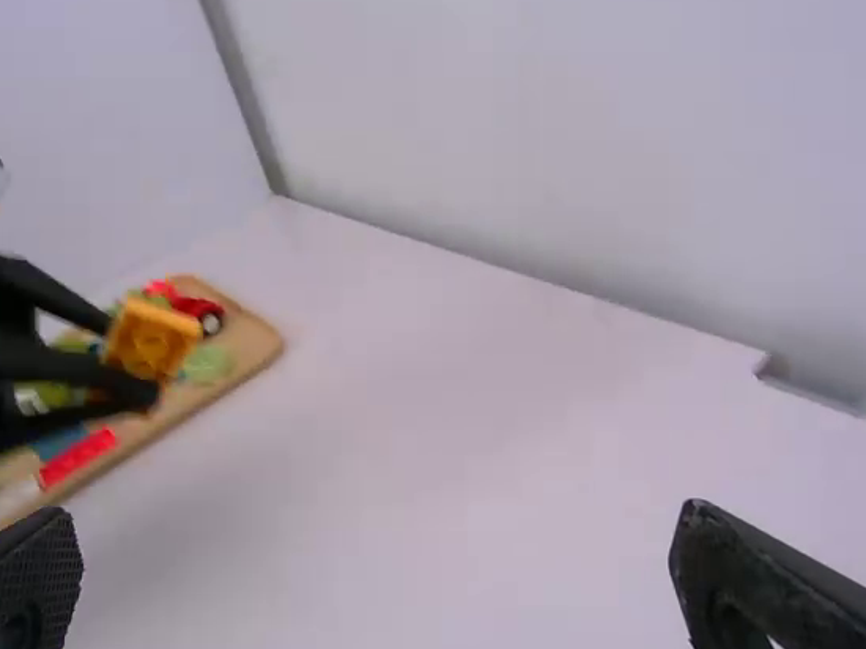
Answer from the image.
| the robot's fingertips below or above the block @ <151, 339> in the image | Below. |
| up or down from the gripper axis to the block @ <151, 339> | Down. |
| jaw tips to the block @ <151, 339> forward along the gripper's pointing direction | 15 cm. |
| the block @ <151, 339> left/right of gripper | Left. |
